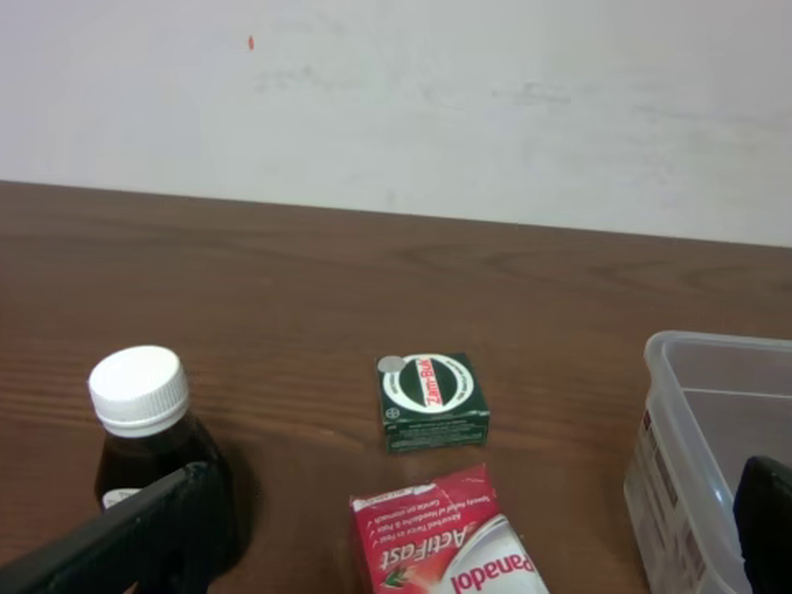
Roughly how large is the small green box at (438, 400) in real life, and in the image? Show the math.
Actual size ≈ 6.3 cm
Edge pixels: (379, 405), (483, 397)
Size in pixels = √((483 - 379)² + (405 - 397)²) = 104 px
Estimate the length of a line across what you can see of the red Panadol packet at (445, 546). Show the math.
Actual size ≈ 6.5 cm
Edge pixels: (365, 567), (512, 529)
Size in pixels = √((512 - 365)² + (567 - 529)²) = 152 px
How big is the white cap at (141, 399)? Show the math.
Actual size ≈ 3.4 cm
Edge pixels: (125, 349), (153, 433)
Size in pixels = √((153 - 125)² + (433 - 349)²) = 89 px
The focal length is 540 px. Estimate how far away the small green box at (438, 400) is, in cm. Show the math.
Distance from the camera = focal length · actual size / size in pixels = 540 · 6.3 / 104 = 32.7 cm
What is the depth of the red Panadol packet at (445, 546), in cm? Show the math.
Distance from the camera = focal length · actual size / size in pixels = 540 · 6.5 / 152 = 23.1 cm
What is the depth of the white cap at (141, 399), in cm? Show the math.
Distance from the camera = focal length · actual size / size in pixels = 540 · 3.4 / 89 = 20.6 cm
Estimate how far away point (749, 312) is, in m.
0.501
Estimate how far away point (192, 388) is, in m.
0.348
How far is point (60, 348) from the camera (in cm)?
36.7
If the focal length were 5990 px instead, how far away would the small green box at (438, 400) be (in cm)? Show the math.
Distance from the camera = focal length · actual size / size in pixels = 5990 · 6.3 / 104 = 362.9 cm
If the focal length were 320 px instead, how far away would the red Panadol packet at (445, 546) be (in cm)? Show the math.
Distance from the camera = focal length · actual size / size in pixels = 320 · 6.5 / 152 = 13.7 cm
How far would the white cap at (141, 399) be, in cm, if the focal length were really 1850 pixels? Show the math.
Distance from the camera = focal length · actual size / size in pixels = 1850 · 3.4 / 89 = 70.7 cm
